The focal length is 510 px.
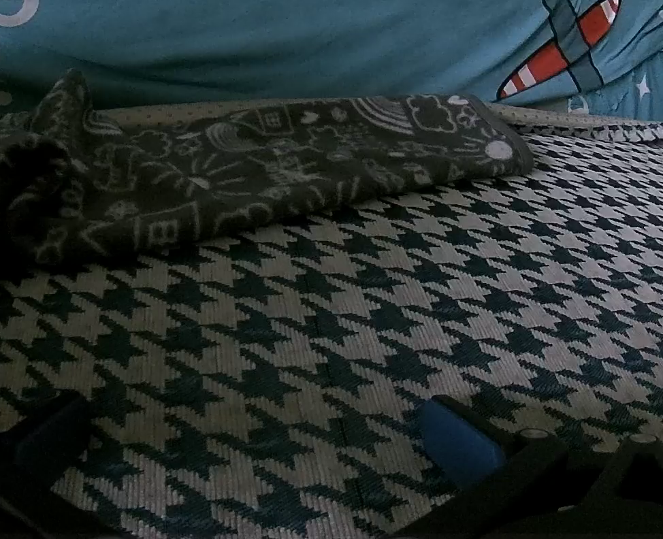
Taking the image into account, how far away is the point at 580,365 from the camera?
0.573 ft

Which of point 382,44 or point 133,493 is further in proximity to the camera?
point 382,44

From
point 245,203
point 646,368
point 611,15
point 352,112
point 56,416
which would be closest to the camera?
point 56,416

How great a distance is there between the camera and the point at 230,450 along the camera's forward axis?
0.448 feet

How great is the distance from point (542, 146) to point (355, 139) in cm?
15.0

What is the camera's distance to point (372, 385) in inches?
6.34

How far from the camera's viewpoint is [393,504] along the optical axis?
0.421ft

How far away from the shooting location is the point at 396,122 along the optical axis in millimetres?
313

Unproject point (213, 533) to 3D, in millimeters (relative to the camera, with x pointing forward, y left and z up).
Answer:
(116, 29, -68)

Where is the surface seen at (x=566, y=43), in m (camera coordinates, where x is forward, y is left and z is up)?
(0.394, -0.219, 0.202)

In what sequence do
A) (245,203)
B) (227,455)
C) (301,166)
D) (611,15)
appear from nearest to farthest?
(227,455) → (245,203) → (301,166) → (611,15)

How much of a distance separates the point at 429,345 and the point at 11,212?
0.17 m

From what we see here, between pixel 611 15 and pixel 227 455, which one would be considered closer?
pixel 227 455

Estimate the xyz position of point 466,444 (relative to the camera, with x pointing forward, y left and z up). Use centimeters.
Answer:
(11.0, -3.2, -4.0)

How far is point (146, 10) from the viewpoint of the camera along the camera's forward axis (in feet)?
0.97

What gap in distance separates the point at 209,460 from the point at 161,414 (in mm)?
22

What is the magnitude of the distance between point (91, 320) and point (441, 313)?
130 mm

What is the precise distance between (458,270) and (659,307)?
0.10 m

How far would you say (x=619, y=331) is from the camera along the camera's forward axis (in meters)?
0.19

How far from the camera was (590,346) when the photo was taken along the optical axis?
18.3 cm

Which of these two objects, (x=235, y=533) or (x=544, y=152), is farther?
(x=544, y=152)

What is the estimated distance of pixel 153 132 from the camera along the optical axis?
0.924 ft

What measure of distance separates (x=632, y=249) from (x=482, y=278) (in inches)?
4.12
